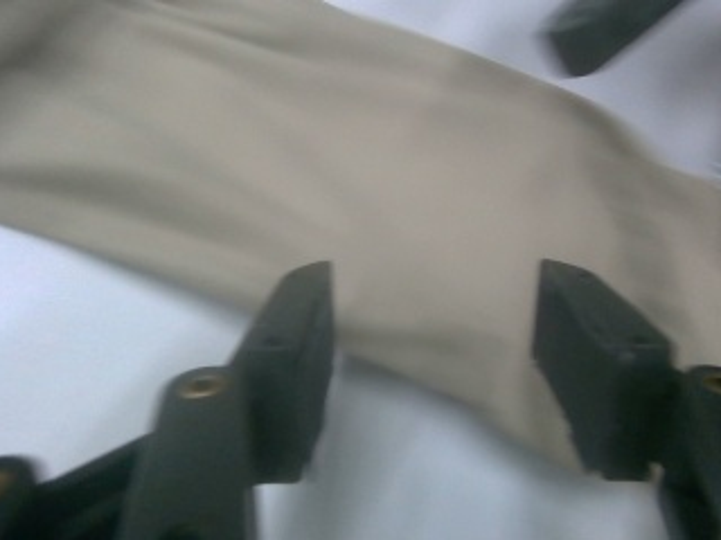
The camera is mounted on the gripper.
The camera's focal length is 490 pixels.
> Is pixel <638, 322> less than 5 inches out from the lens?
Yes
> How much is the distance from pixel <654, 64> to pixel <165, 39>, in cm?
20.7
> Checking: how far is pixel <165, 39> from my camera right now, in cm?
18.3
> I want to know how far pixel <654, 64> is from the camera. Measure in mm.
213
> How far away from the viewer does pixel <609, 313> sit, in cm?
7.9
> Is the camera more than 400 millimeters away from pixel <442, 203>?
No
